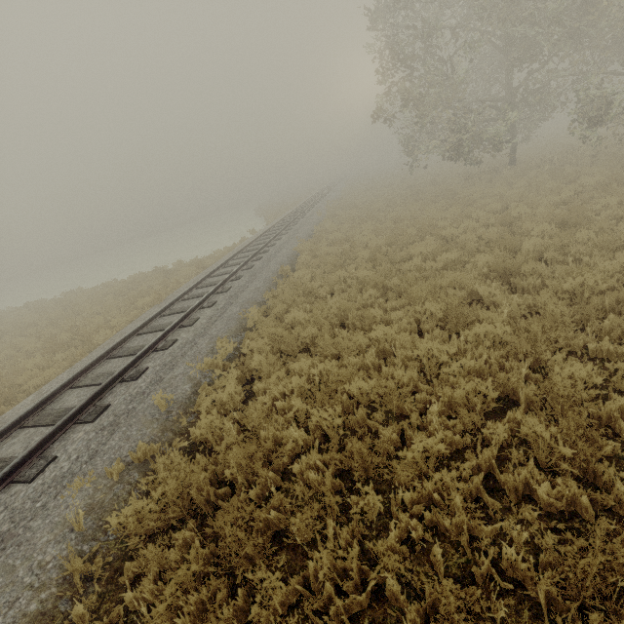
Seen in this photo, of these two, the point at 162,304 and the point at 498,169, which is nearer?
the point at 162,304

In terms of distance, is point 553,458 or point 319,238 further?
point 319,238

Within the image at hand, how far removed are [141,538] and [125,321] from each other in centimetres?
1007

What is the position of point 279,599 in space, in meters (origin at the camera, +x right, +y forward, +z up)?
(-0.32, 3.07, -2.83)

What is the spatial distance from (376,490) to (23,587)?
4207 millimetres

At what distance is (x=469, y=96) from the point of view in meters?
22.6

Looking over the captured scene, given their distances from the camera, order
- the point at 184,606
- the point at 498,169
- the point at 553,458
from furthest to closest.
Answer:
the point at 498,169
the point at 553,458
the point at 184,606

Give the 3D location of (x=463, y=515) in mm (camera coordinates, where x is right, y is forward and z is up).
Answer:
(1506, 3100, -2020)

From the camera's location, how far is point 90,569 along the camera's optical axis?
3584mm

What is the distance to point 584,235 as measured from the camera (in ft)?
25.0

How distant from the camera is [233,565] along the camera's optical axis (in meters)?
3.35

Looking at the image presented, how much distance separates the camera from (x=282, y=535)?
379 cm

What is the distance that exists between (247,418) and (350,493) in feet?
7.63

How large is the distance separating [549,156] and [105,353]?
81.2 ft

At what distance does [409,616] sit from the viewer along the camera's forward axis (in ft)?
8.42

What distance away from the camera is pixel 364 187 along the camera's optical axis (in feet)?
103

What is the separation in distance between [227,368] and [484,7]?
62.9ft

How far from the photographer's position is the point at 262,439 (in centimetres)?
490

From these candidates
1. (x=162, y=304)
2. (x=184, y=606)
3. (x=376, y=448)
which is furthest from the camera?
(x=162, y=304)

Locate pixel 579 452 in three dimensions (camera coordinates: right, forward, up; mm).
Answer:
(2925, 3410, -1540)

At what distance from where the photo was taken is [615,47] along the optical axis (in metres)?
15.9
